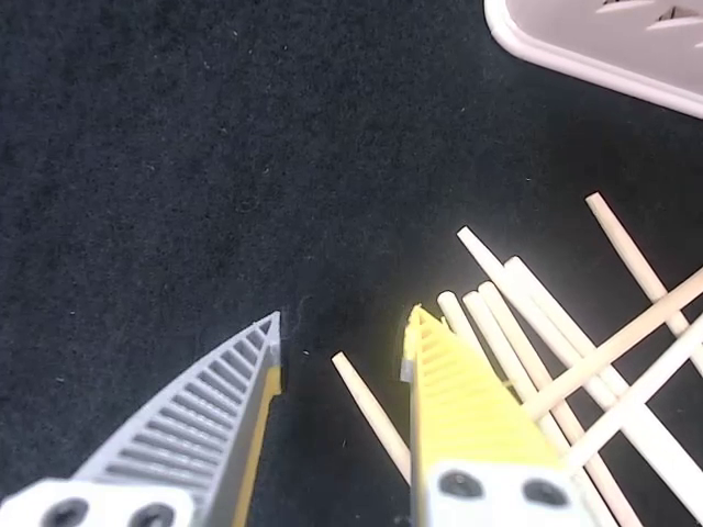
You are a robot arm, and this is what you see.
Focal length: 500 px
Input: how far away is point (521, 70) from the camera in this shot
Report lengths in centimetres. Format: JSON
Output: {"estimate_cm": 16.5}
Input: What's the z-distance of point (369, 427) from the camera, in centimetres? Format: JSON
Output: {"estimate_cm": 14.8}
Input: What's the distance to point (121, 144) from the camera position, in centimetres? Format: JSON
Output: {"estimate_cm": 15.3}
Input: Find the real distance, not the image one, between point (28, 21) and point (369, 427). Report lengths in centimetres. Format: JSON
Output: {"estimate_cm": 16.3}
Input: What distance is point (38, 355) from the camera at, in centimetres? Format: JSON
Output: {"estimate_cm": 14.4}
